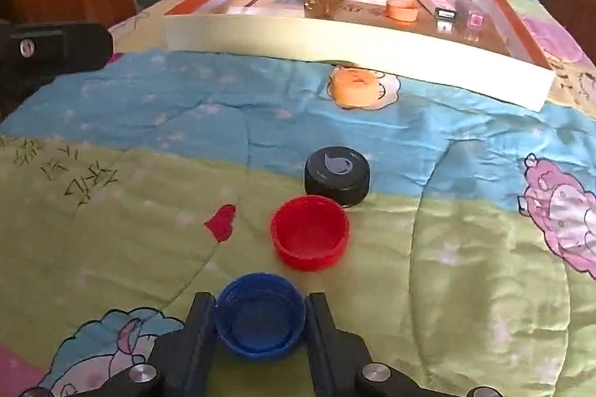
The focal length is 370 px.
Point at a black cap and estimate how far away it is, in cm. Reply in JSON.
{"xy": [336, 175], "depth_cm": 15.5}
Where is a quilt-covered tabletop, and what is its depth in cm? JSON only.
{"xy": [477, 277], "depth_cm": 12.8}
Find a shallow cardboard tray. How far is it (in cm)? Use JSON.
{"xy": [353, 44], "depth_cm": 22.5}
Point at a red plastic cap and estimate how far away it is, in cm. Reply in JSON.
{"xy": [310, 233], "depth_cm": 14.6}
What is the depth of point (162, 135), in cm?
20.4
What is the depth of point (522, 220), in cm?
14.3
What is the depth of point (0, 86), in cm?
8.2
